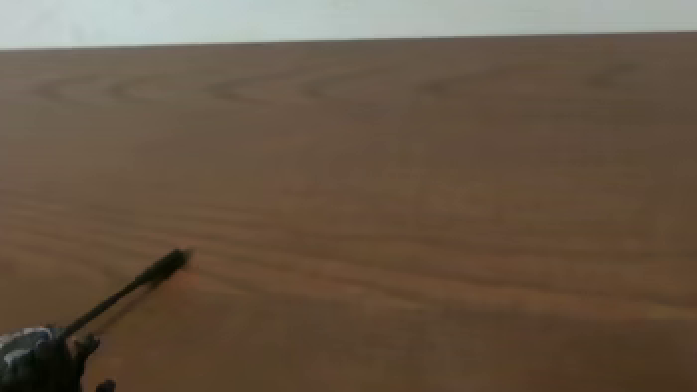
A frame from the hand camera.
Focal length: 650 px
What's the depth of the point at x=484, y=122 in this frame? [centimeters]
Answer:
About 46.4 centimeters.
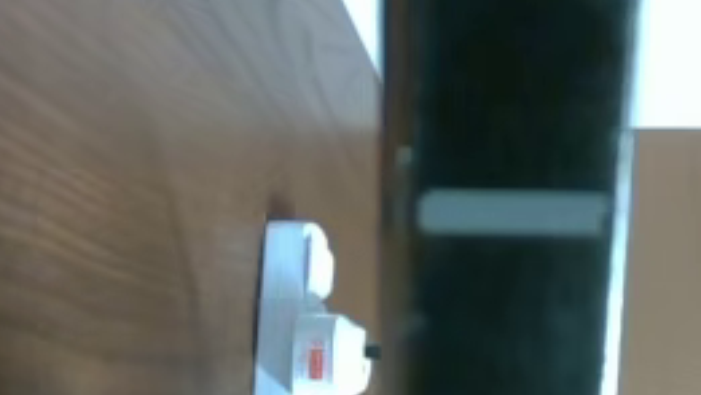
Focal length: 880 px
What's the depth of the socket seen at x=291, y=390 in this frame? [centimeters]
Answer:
About 51.5 centimeters.
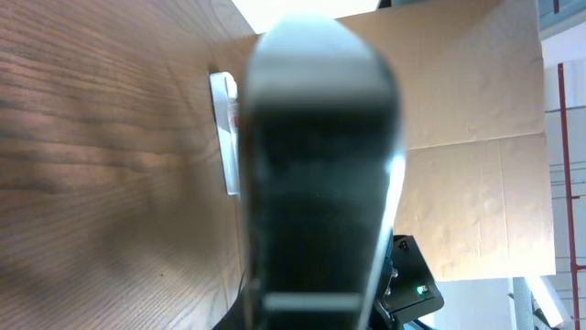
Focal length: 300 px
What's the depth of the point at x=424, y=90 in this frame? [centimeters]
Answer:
About 84.7 centimeters.
